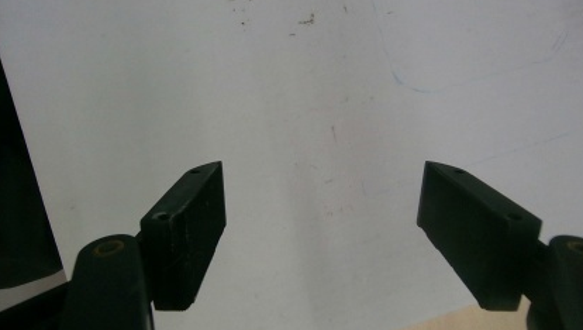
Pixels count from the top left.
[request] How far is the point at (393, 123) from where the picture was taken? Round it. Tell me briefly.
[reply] The depth is 26 centimeters.
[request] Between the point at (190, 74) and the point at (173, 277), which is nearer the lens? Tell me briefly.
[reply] The point at (173, 277).
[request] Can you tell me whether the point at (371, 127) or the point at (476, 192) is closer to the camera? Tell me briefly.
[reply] The point at (476, 192) is closer.
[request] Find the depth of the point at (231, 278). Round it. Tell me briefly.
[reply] I'd say 25 centimeters.
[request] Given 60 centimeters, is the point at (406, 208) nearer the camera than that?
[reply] Yes
